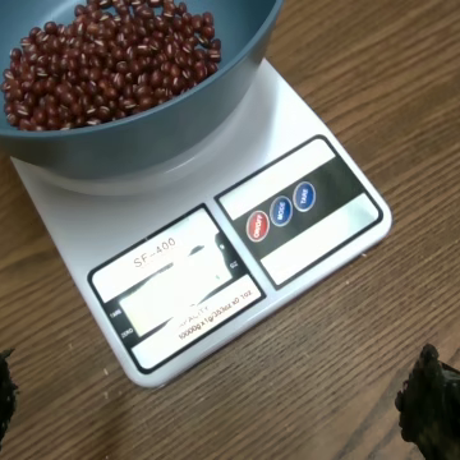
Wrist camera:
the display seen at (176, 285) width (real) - 6.8 centimeters.
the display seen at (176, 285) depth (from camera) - 19.9 centimeters.
